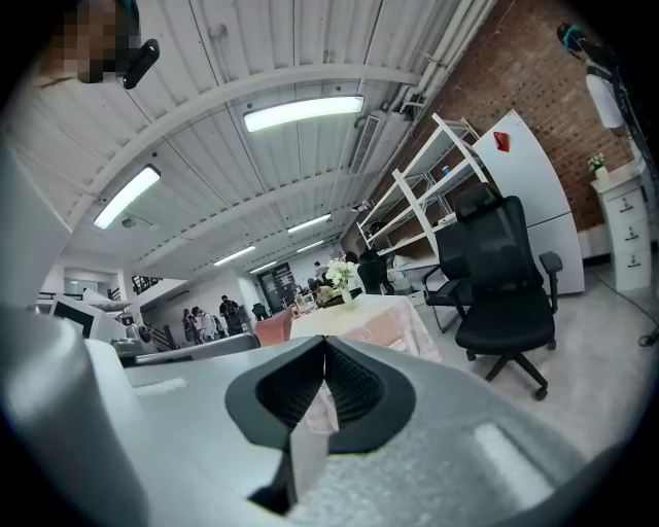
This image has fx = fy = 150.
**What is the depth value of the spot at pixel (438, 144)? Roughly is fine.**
1.3 m.

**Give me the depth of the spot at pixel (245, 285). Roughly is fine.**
5.3 m.

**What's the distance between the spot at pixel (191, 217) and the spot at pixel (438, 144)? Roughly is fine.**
3.8 m.

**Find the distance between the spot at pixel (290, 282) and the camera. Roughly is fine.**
5.4 m.

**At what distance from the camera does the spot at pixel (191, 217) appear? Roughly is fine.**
2.2 m.

